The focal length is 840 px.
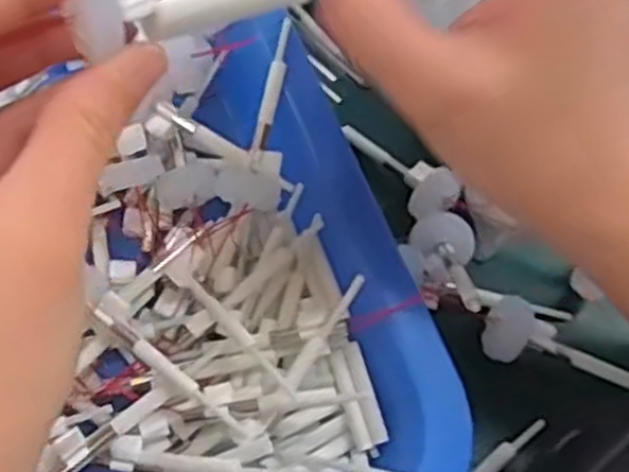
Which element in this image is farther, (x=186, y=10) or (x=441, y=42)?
(x=441, y=42)

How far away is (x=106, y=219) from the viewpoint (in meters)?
0.278

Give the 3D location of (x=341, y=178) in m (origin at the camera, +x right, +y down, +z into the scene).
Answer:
(0.008, -0.019, 0.275)

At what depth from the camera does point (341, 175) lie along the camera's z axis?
0.902 feet

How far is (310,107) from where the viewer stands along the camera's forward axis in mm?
277

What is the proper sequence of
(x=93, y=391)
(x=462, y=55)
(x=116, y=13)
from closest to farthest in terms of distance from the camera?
(x=116, y=13), (x=462, y=55), (x=93, y=391)

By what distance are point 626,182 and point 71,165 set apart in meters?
0.137

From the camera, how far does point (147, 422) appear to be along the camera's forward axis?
0.818ft

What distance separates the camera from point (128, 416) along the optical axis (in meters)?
0.245

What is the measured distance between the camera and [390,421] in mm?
265

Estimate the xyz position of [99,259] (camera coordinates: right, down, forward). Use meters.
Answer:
(-0.071, 0.008, 0.271)

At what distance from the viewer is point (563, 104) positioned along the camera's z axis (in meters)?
0.215

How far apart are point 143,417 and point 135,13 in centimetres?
12.3

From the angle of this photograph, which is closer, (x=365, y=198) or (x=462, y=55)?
(x=462, y=55)

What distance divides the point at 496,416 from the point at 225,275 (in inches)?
3.84

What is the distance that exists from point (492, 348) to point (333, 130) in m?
0.088

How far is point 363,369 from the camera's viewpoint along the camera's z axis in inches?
10.54

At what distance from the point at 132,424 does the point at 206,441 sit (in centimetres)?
2.3

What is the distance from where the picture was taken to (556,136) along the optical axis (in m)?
0.216

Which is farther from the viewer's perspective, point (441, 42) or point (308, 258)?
point (308, 258)

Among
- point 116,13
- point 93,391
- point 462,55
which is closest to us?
point 116,13

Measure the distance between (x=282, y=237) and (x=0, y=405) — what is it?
12.9 cm

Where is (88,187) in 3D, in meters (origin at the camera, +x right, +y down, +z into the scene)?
(-0.049, -0.010, 0.178)
